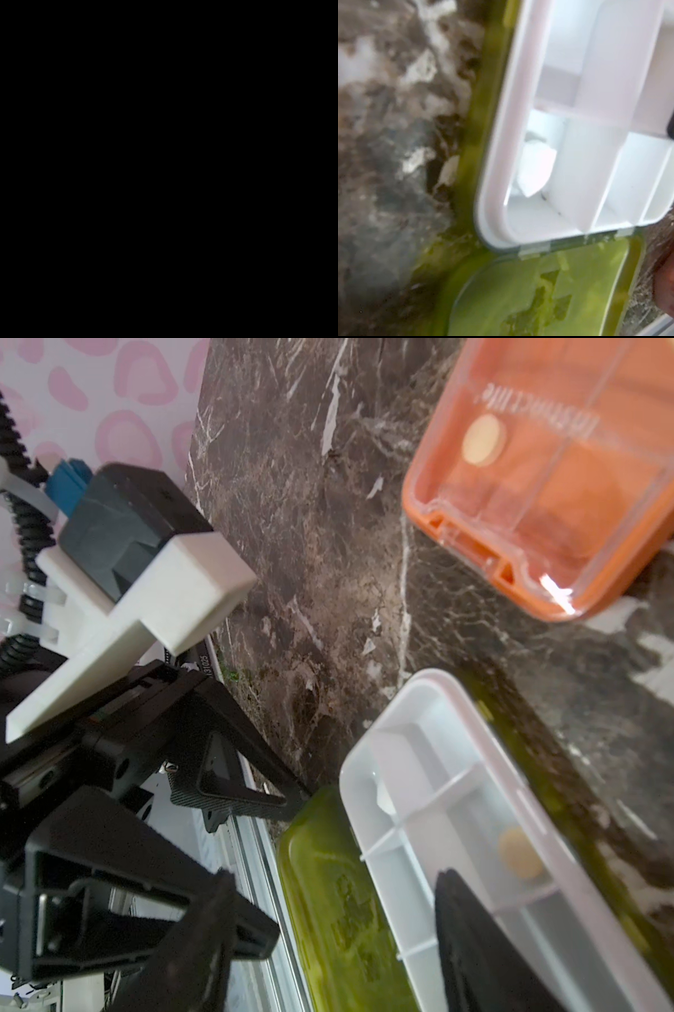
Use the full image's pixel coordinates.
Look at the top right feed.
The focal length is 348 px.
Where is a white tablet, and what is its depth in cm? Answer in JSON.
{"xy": [534, 168], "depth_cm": 8.8}
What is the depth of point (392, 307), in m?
0.084
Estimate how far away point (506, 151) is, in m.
0.070
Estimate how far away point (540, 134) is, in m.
0.088
